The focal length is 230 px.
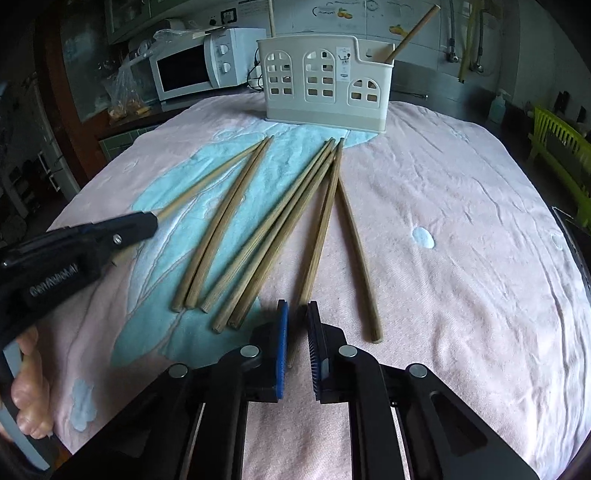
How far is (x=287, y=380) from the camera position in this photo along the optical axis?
102 mm

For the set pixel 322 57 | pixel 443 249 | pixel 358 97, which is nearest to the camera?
pixel 443 249

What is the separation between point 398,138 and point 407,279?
237 mm

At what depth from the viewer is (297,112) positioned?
0.312 meters

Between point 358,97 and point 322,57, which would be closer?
point 322,57

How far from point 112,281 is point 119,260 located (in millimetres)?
22

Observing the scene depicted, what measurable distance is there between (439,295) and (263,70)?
359mm

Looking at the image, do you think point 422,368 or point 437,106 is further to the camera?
point 437,106

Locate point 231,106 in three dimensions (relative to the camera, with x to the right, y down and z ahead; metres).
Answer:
(-0.141, -0.300, 0.438)

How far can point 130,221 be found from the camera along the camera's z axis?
0.390 feet

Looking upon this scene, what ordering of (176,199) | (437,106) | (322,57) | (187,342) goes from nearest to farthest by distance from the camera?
(187,342) < (176,199) < (322,57) < (437,106)

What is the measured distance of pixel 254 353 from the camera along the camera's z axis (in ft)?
0.246

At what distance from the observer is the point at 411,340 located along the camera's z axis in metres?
0.110

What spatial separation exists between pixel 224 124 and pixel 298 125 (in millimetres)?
131

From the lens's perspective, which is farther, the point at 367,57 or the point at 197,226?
the point at 367,57

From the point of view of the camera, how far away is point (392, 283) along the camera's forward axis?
0.136m

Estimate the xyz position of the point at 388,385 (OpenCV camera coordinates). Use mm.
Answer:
(33, 51, 65)

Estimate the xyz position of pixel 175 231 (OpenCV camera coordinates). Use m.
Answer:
(-0.104, -0.008, 0.180)

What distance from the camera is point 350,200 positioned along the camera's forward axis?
19.2 cm

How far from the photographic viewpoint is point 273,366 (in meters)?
0.073

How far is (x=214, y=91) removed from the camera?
28.34 inches

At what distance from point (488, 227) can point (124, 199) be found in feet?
1.317

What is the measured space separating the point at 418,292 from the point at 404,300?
1.3 cm
